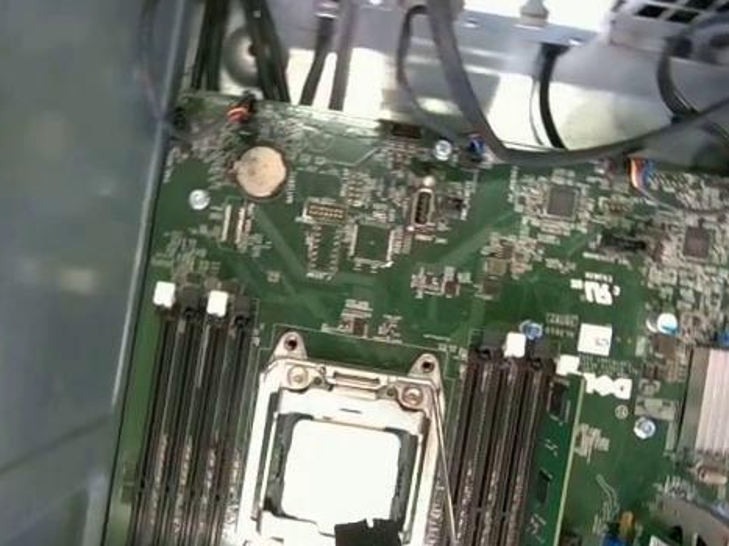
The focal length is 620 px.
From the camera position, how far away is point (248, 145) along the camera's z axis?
0.252 m

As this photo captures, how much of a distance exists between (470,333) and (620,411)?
0.070 meters

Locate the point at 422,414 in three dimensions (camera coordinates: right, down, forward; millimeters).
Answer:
(23, 56, 244)

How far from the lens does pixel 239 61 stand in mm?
270

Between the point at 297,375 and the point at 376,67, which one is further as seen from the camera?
the point at 376,67

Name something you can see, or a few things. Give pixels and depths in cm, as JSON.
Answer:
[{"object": "metal-framed socket", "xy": [289, 378], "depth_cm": 24.2}]

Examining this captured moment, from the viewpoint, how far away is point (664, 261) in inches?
10.24

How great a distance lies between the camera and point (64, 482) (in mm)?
199

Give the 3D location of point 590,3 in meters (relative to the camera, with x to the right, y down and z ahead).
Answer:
(0.063, -0.075, 0.178)

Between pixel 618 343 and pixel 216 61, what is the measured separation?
0.678 feet

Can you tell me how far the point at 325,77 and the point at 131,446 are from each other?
0.175 meters

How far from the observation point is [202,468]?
9.50 inches

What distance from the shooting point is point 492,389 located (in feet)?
0.813

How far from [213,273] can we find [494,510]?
148 mm

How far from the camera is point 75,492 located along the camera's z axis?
213 mm

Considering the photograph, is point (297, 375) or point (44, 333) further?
point (297, 375)

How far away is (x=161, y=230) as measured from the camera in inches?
9.79

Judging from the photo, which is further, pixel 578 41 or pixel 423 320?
pixel 423 320
